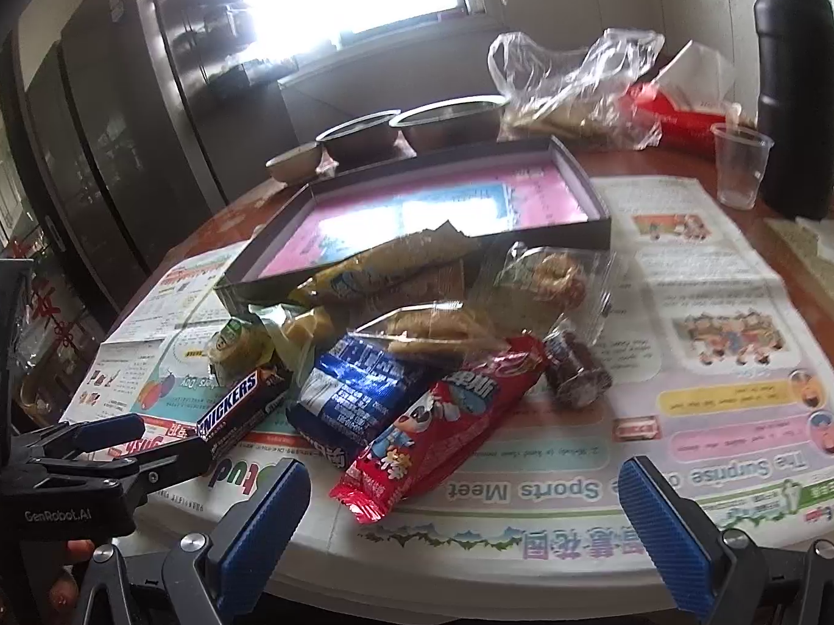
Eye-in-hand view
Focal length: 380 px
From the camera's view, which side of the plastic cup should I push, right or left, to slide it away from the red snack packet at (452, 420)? Left.
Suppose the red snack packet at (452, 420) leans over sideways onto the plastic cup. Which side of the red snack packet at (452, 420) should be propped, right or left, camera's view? Right.
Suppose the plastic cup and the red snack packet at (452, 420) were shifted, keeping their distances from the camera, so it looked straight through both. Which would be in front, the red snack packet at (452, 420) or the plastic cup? The red snack packet.
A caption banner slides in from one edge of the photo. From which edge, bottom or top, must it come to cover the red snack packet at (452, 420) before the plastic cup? Bottom.
